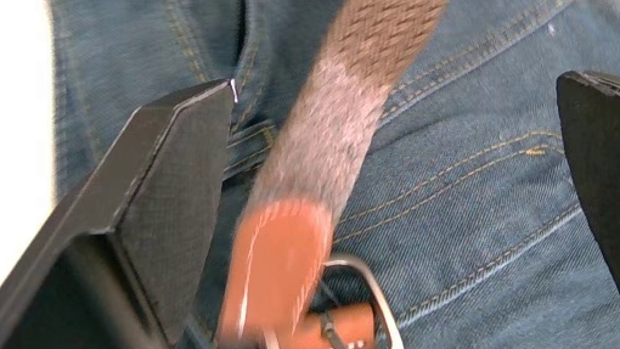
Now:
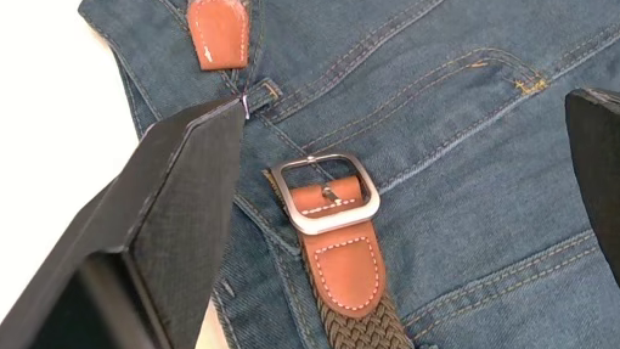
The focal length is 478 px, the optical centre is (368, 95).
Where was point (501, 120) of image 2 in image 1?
[555, 235]
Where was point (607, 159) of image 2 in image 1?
on the gripper
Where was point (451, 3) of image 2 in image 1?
[508, 60]
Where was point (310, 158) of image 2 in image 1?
hidden
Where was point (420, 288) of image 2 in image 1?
out of view
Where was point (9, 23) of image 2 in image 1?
out of view
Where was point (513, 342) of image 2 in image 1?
out of view
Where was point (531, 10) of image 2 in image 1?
hidden
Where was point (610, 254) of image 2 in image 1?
on the gripper
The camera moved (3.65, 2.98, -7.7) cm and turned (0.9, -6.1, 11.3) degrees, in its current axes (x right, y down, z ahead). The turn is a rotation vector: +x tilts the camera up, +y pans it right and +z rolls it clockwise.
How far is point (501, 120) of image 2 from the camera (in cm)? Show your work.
Same point in image 1: (555, 235)
Lens distortion: small
Without the rotation = (555, 235) rotated by (-0.9, 6.1, -11.3) degrees = (644, 204)
Parallax in x = 644 − 501 = 143 px
Pixels from centre = 644 − 368 = 276 px
Depth = (focal length × move right − pixels from centre × move ahead) ÷ parallax = (478 × 3.65 − 276 × (-7.7)) ÷ 143 = (1744.7 − (-2125.2)) ÷ 143 = 3869.9 ÷ 143 = 27.1 cm
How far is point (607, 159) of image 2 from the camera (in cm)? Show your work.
Same point in image 1: it moves with the camera, so can't triangulate
Depth ≈ 8.5 cm
